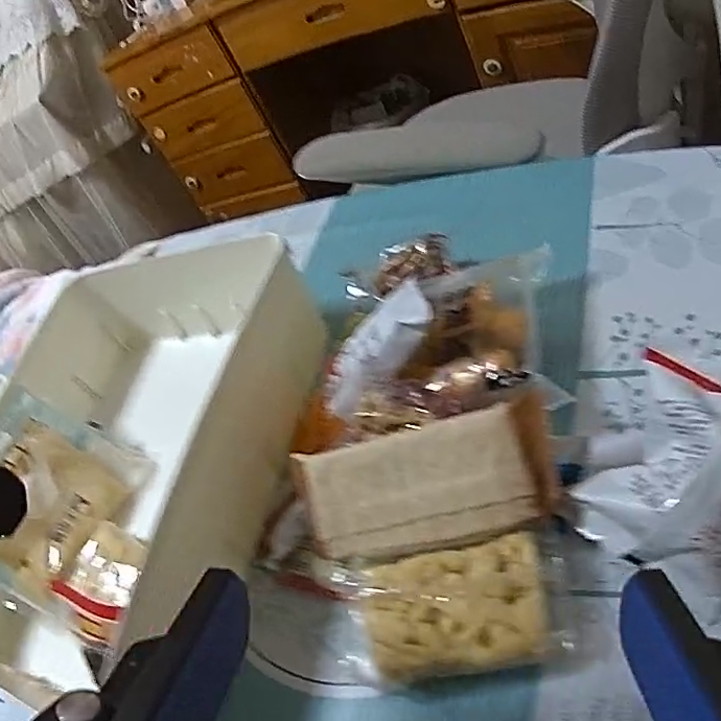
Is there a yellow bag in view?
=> yes
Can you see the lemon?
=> no
